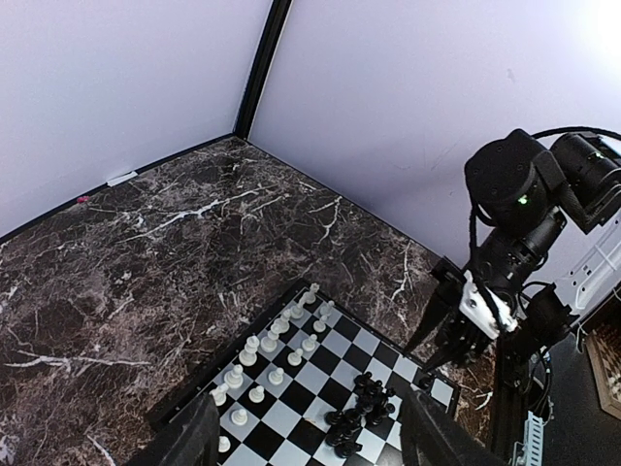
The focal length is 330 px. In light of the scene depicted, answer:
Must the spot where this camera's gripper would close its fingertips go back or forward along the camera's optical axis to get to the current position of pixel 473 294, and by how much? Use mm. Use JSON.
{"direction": "forward", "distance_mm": 124}

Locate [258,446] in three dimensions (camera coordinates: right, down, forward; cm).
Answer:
(-4.2, 20.3, 27.4)

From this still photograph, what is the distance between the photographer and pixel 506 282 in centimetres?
25.1

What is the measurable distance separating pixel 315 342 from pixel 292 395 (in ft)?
0.262

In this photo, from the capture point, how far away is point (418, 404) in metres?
0.078

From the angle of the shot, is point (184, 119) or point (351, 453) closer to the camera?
point (351, 453)

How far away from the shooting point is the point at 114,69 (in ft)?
1.327

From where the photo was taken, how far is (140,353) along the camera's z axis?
1.045ft

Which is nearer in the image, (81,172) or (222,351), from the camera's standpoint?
(222,351)

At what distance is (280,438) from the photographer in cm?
28.7

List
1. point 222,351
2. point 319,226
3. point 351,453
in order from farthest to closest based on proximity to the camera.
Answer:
point 319,226, point 222,351, point 351,453

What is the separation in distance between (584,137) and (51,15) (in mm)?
602

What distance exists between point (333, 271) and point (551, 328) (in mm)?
377

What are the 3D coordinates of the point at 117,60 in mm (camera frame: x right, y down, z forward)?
(-276, -261, 401)

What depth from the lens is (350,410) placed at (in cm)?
32.9

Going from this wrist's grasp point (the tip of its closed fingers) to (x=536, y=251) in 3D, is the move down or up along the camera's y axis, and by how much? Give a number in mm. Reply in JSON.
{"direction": "up", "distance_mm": 39}

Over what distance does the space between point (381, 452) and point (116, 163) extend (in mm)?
593

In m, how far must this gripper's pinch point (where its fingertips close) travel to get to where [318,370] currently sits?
0.288

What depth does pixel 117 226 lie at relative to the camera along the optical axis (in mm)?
439

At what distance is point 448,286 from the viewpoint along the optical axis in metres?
0.271

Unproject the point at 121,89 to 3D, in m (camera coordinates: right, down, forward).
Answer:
(-0.286, -0.229, 0.442)

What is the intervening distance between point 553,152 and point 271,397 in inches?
14.58

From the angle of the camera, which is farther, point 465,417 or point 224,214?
point 224,214

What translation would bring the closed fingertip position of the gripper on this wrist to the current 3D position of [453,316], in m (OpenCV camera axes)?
(0.103, 0.003, 0.119)

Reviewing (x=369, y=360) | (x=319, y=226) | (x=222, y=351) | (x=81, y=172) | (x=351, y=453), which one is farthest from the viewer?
(x=319, y=226)

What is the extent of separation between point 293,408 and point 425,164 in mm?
550

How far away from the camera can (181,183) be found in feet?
1.841
